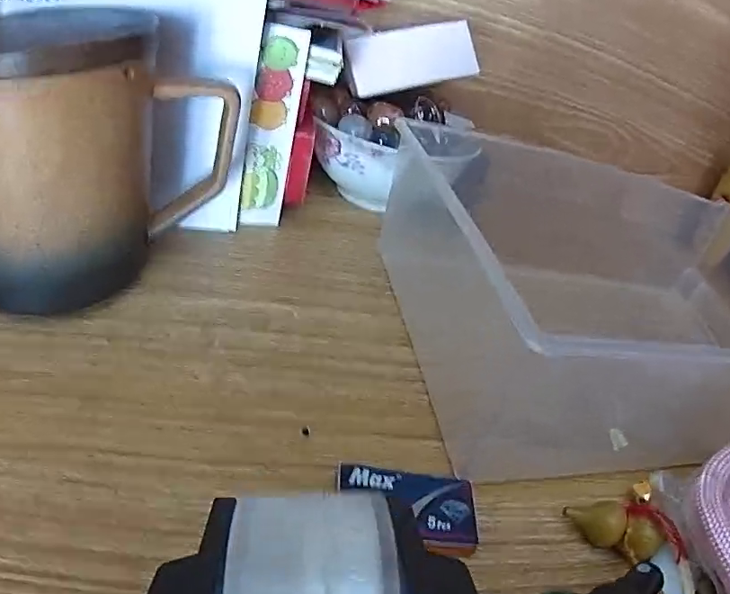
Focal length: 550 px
[request] Depth reading at the surface at (x=293, y=176)? [inches]
[reply] Around 11.1 inches
[request] For this image, determine the depth of the brown lidded mug seen at (x=45, y=171). [inches]
[reply] Around 6.4 inches
[request] I wonder if the surface at (x=491, y=512) is further away from the camera than the surface at (x=8, y=134). Write 1 for yes and 0 for no.
[reply] 1
[request] Which has the larger depth value, the surface at (x=57, y=494) or the surface at (x=277, y=320)?
[reply] The surface at (x=277, y=320)
